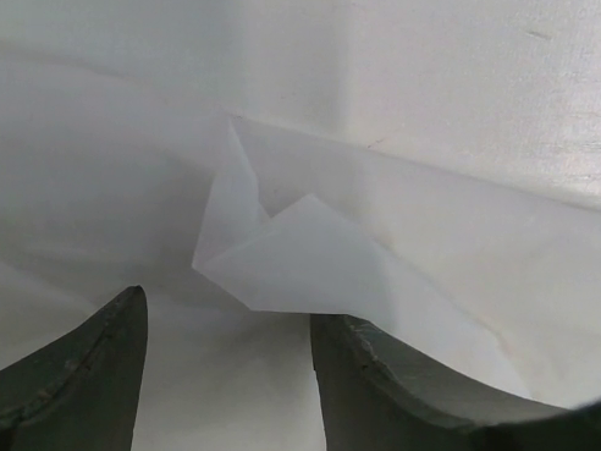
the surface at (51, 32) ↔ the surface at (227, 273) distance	7.7 centimetres
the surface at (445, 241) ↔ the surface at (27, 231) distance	11.9 centimetres
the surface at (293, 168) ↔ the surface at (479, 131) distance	4.3 centimetres
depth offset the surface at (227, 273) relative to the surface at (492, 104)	2.1 centimetres
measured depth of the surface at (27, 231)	14.9 centimetres
